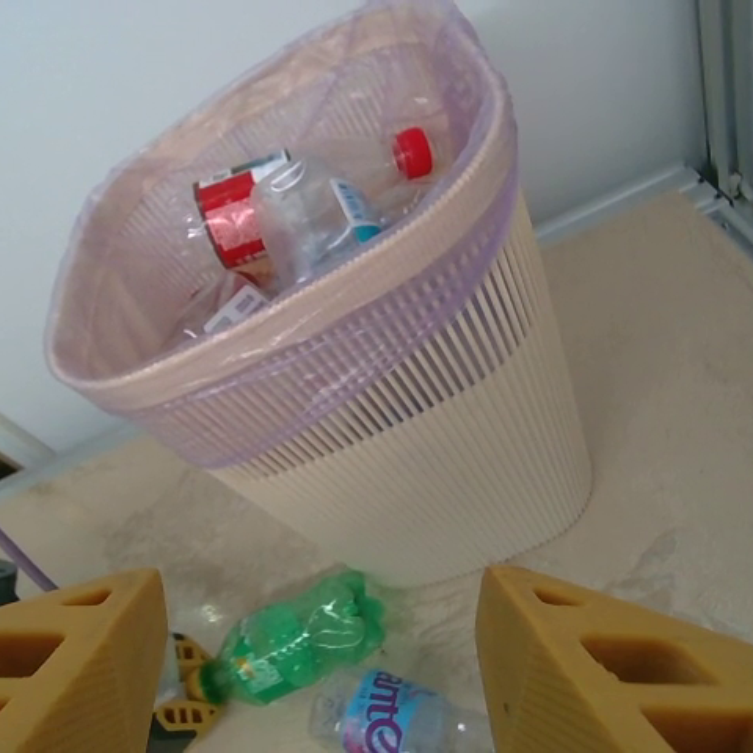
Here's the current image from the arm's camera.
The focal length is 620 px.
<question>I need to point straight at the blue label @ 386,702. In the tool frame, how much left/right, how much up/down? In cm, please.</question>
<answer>3.7 cm to the right, then 25.8 cm down</answer>
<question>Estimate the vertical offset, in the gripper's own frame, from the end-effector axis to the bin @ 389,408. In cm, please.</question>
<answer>7.3 cm down</answer>
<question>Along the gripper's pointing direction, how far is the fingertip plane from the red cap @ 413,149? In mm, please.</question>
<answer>362 mm</answer>
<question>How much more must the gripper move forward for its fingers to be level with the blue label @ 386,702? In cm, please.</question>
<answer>16.4 cm</answer>
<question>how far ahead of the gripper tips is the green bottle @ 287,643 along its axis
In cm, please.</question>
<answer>22.7 cm</answer>
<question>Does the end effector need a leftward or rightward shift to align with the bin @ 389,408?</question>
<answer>right</answer>
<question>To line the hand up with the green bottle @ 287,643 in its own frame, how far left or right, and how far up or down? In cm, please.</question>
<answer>2.4 cm to the left, then 28.6 cm down</answer>
